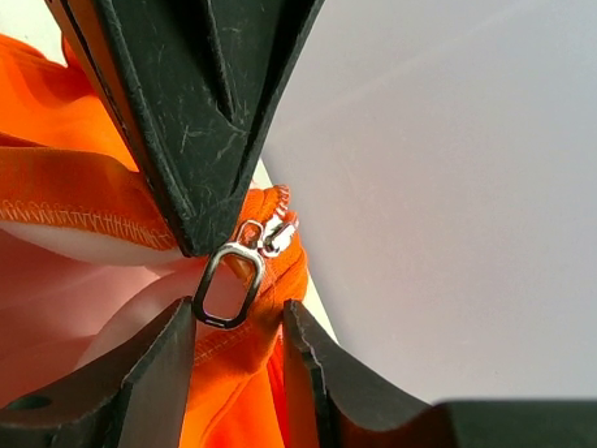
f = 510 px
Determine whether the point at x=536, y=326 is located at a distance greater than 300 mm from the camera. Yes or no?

yes

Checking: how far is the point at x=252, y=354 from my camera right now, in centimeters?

16.1 cm

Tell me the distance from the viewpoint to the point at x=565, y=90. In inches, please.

24.9 in

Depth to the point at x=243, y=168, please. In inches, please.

5.4 in

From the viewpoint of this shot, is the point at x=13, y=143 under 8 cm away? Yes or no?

no

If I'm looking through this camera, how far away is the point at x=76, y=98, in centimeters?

27.6 cm

